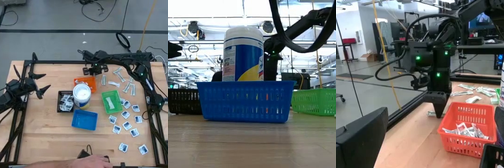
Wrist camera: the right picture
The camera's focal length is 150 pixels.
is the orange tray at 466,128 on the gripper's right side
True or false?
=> True
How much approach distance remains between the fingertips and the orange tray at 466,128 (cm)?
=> Approximately 21 cm.
